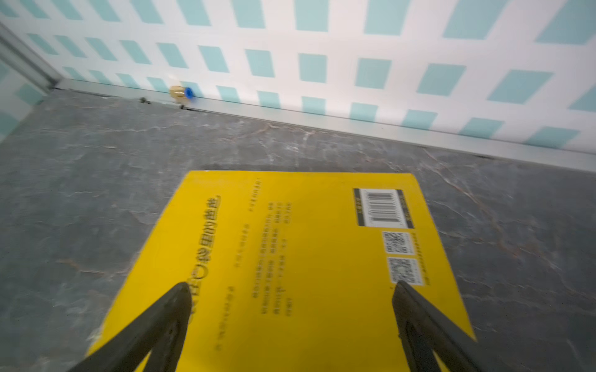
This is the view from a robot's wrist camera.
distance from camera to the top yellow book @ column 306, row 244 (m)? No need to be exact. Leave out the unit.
0.15

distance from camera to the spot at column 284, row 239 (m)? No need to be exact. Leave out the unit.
0.15

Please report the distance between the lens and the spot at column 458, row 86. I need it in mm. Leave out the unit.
194

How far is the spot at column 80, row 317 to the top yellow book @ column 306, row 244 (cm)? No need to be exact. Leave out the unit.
19

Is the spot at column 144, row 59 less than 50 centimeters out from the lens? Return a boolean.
True

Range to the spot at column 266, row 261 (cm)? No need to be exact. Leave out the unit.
14

